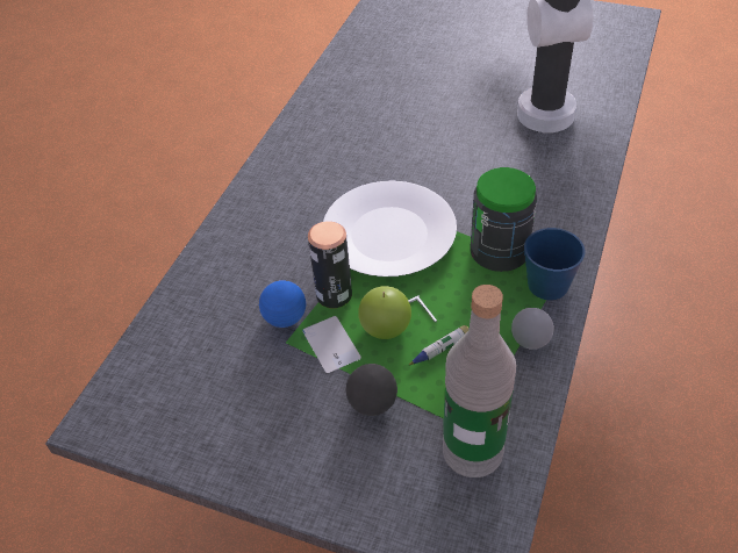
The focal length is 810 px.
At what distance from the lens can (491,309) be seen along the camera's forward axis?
2.590 feet

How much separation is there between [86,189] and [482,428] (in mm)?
1739

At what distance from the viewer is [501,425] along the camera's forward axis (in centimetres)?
92.5

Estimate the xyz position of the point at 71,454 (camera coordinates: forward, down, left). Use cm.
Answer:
(105.7, 23.2, 38.6)

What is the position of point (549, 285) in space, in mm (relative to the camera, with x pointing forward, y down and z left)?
(1143, 12, -254)

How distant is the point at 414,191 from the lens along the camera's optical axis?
131.9cm

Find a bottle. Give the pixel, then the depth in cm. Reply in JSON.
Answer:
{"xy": [478, 390], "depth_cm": 85.8}

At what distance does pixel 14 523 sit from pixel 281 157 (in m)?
0.94

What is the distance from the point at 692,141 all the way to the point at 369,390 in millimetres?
1700

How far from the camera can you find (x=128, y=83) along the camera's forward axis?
8.721 feet

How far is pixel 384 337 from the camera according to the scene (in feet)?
3.66

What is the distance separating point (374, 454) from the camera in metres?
1.03

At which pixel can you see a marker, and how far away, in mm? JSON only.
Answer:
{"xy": [441, 345], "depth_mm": 1113}

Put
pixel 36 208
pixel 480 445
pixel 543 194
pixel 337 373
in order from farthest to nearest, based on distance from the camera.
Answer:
1. pixel 36 208
2. pixel 543 194
3. pixel 337 373
4. pixel 480 445

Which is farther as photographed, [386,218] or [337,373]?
[386,218]

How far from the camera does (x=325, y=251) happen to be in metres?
1.09

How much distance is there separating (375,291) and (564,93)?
1.803 ft

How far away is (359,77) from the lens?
1.57 m

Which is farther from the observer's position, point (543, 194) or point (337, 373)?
point (543, 194)

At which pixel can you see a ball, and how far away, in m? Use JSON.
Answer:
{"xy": [532, 328], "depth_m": 1.081}
